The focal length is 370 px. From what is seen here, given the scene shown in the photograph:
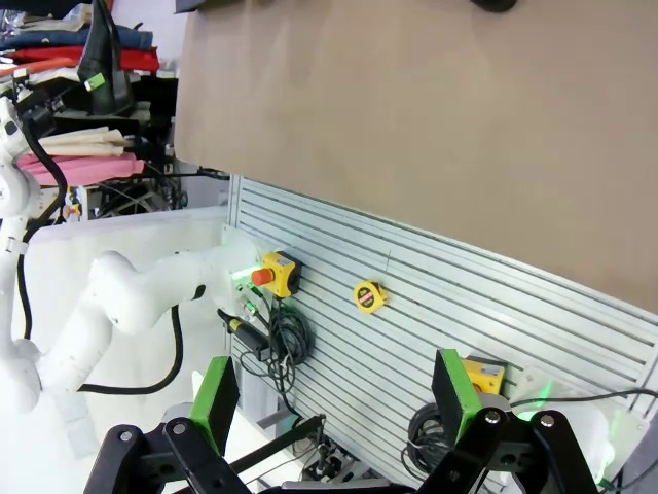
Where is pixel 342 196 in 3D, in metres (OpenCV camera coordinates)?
(0.022, -0.086, 0.537)

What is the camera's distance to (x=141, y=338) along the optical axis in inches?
72.85

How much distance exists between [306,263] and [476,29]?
58.9 cm

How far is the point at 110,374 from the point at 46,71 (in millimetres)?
1568

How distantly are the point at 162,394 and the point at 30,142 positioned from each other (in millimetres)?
1893

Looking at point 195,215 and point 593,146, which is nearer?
point 593,146

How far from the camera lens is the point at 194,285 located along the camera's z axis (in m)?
0.801

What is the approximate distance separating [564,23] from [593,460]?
587 millimetres

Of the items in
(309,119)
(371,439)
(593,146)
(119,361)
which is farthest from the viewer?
(119,361)

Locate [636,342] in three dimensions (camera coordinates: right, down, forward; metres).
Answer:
(0.434, 0.122, 0.384)

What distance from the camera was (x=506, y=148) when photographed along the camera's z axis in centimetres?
36.6

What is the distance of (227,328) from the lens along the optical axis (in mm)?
1075

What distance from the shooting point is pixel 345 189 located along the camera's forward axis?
1.743 feet

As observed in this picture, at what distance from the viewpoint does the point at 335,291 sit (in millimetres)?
777

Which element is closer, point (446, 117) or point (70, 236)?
point (446, 117)

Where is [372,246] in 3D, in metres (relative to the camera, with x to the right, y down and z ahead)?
(0.083, -0.016, 0.690)

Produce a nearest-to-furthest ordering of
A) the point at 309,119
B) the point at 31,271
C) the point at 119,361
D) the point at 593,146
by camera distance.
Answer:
the point at 593,146 → the point at 309,119 → the point at 31,271 → the point at 119,361

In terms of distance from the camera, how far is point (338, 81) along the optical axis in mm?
504

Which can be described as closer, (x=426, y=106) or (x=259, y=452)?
(x=426, y=106)

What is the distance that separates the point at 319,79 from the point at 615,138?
41.7cm

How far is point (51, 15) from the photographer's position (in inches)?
41.69

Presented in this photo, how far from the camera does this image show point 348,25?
1.549 feet

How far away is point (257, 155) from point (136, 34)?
131.1 centimetres
